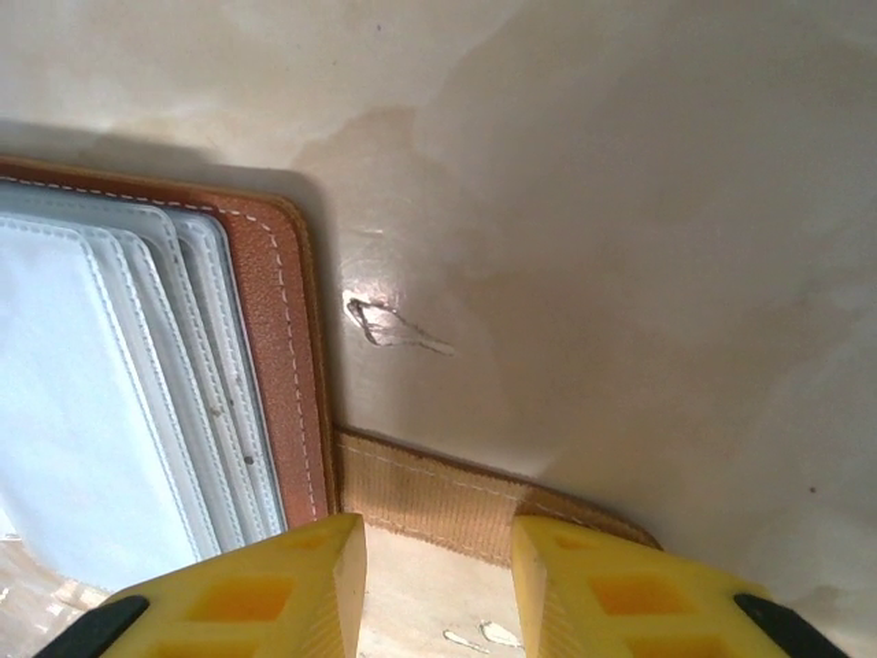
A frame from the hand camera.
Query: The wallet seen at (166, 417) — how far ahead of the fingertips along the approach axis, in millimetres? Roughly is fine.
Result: 6
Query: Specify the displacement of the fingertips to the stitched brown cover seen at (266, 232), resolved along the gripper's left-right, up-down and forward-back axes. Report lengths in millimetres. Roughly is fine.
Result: left: 24; up: 53; forward: 4
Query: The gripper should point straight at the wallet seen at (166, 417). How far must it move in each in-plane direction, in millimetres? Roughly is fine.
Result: left: 46; up: 21
